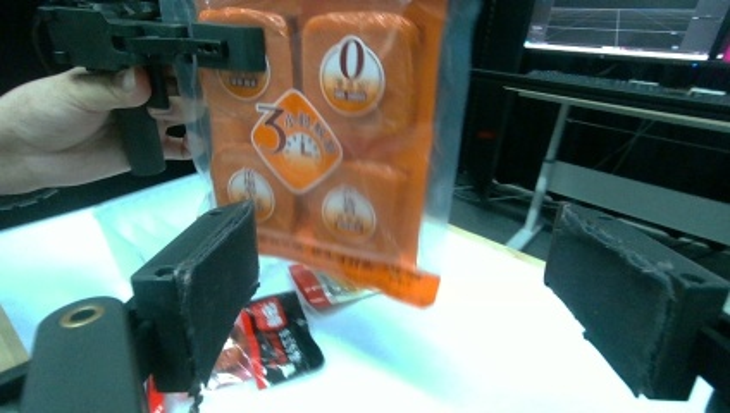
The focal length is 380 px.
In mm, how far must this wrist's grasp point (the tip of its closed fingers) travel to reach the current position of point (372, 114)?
107

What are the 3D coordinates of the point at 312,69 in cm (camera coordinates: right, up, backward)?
(-2.8, 7.4, -20.3)

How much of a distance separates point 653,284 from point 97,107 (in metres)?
0.276

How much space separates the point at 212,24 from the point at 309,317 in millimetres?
318

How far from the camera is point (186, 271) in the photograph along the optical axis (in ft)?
0.206

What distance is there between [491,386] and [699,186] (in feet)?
6.005

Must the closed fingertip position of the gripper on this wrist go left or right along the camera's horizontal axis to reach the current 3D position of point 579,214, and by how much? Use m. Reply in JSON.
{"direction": "right", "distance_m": 0.039}

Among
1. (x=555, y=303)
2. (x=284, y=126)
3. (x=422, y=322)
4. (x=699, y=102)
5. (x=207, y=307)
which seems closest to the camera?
(x=207, y=307)

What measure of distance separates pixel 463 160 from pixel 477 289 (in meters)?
1.916

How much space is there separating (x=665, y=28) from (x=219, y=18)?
63.21 inches

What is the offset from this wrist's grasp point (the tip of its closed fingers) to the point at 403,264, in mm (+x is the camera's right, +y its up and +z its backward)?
(16, -30, -123)

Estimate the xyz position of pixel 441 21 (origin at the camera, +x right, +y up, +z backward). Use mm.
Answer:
(38, 90, -183)

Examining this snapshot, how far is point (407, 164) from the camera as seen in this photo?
21.2 centimetres

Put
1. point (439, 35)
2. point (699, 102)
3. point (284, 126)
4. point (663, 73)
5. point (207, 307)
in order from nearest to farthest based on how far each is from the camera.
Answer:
point (207, 307) < point (439, 35) < point (284, 126) < point (699, 102) < point (663, 73)

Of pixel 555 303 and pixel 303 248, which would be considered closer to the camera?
pixel 303 248

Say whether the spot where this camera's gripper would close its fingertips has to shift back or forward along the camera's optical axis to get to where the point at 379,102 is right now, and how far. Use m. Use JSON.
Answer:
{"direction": "forward", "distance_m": 0.087}

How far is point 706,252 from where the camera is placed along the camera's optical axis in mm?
1740

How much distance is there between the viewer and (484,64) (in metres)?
1.765

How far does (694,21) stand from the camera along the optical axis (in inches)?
47.92

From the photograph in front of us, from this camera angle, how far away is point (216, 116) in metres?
0.232

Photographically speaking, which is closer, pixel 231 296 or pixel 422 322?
pixel 231 296

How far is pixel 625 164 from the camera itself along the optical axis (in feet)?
5.567

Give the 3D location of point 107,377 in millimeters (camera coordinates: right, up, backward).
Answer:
(-33, -22, -47)

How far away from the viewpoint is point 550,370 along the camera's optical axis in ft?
1.228

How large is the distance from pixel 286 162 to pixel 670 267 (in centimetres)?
19.8

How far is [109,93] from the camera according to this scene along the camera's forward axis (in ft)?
0.710

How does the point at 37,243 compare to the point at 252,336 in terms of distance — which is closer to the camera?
the point at 252,336
